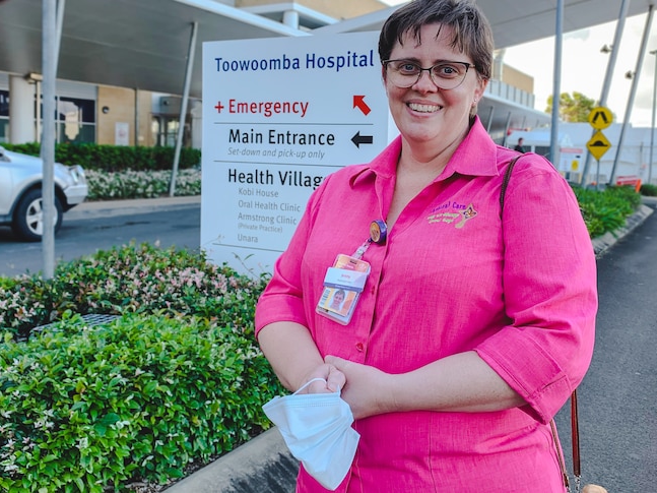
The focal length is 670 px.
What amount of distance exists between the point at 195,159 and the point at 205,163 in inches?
751

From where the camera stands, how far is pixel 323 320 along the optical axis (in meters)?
1.65

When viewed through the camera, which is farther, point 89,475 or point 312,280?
point 89,475

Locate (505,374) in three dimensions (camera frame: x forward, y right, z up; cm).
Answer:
(132, 35, -25)

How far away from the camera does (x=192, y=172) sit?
73.1 feet

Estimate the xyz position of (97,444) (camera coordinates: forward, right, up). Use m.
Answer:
(2.62, -0.89, -0.76)

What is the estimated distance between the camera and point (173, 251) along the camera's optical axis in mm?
5622

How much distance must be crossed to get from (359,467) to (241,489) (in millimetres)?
1541

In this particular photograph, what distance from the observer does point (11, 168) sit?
33.4 ft

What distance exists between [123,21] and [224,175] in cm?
1216

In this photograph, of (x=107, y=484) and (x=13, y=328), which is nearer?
(x=107, y=484)

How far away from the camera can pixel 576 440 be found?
73.9 inches

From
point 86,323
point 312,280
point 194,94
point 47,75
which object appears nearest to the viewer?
point 312,280

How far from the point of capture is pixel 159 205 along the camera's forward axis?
16882 mm

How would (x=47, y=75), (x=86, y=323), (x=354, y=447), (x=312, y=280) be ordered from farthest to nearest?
(x=47, y=75) → (x=86, y=323) → (x=312, y=280) → (x=354, y=447)

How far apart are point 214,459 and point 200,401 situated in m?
0.28

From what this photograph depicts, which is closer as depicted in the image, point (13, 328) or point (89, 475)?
point (89, 475)

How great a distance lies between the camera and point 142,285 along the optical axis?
186 inches

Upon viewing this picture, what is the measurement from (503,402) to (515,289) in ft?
0.75

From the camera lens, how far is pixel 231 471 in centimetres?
298

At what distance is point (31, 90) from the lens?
24.1 m

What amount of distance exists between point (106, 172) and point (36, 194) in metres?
8.35

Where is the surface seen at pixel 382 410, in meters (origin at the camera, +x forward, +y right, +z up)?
(1.43, 0.11, -0.35)
